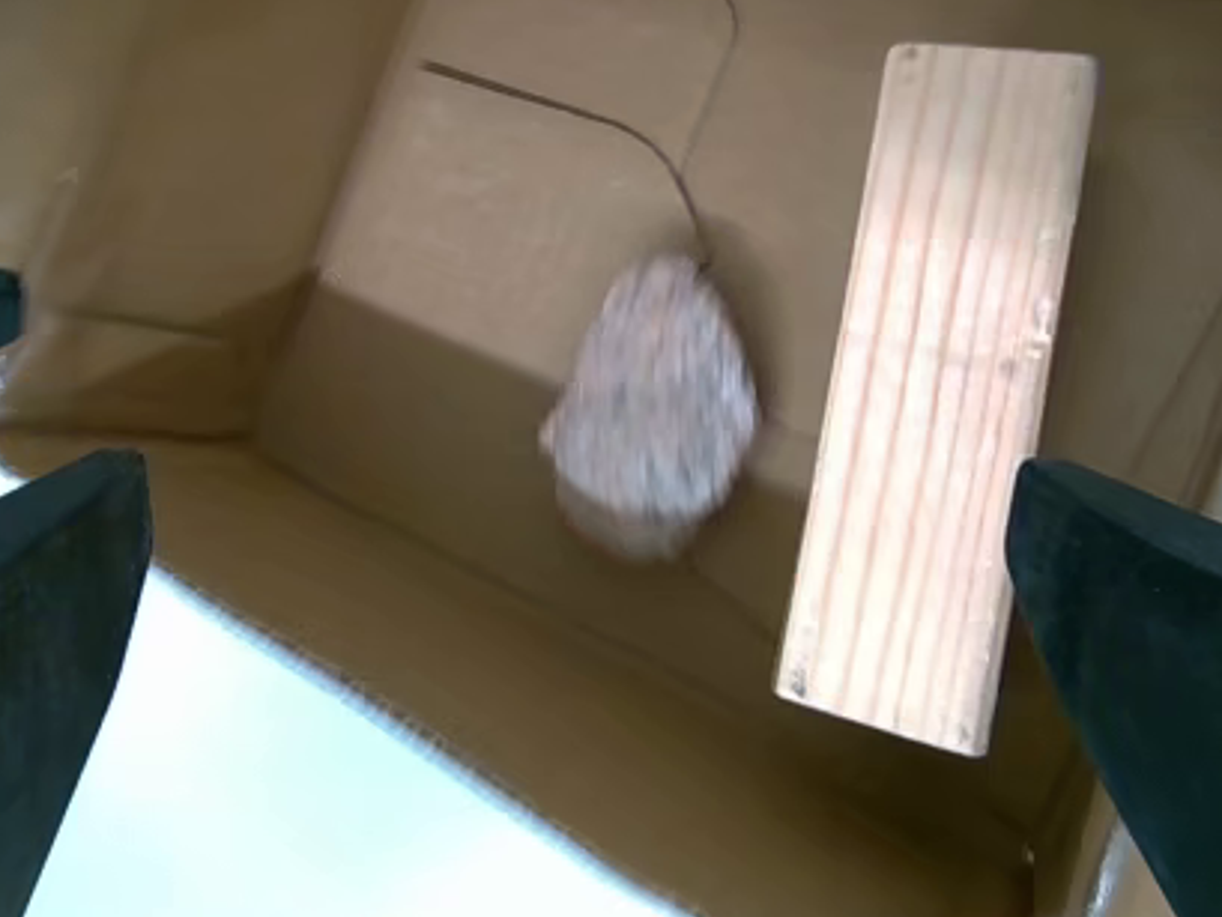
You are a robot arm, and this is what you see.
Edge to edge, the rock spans 4.5 cm.
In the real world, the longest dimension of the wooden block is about 12.4 cm.
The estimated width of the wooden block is 3.5 cm.
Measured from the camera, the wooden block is 20.6 cm away.
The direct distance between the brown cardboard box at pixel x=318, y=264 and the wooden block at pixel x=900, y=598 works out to 19.9 cm.
